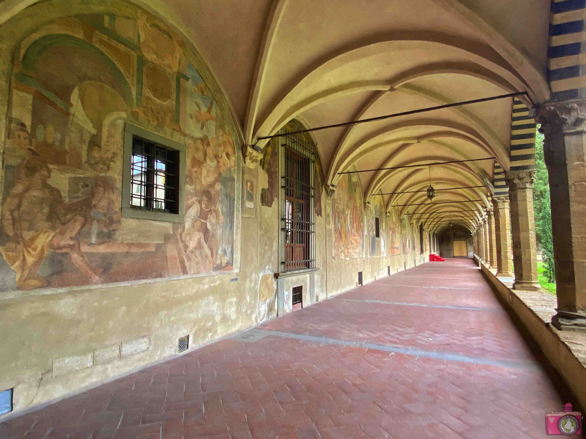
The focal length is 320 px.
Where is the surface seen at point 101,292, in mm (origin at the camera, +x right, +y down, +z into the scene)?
(-2256, 856, 3779)

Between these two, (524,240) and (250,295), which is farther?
(524,240)

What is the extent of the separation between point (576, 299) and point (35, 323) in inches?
249

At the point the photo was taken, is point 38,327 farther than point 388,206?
No

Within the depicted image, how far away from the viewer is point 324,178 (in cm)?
1081

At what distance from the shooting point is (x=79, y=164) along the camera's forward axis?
365 centimetres

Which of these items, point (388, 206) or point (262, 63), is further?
point (388, 206)

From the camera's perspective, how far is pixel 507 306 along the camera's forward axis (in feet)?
28.3

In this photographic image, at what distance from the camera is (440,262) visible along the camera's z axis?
3594 centimetres

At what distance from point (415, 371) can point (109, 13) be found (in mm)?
5957

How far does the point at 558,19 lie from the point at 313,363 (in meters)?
5.34

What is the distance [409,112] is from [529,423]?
15.8 feet

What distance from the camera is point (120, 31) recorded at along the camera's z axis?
4.23 meters

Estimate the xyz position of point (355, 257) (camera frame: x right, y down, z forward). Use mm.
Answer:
(2663, 1630, 13633)

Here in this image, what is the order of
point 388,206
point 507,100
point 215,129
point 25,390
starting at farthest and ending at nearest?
point 388,206
point 507,100
point 215,129
point 25,390

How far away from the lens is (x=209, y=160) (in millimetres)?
5602

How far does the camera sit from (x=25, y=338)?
3.14m

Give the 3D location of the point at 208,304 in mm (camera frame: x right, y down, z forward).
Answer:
(-1432, 1448, 5441)

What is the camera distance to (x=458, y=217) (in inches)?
1539

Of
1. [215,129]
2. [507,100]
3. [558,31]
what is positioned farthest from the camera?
[507,100]

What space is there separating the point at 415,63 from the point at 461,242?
5647 cm

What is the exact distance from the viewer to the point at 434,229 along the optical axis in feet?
161

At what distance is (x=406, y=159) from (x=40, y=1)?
13939 mm
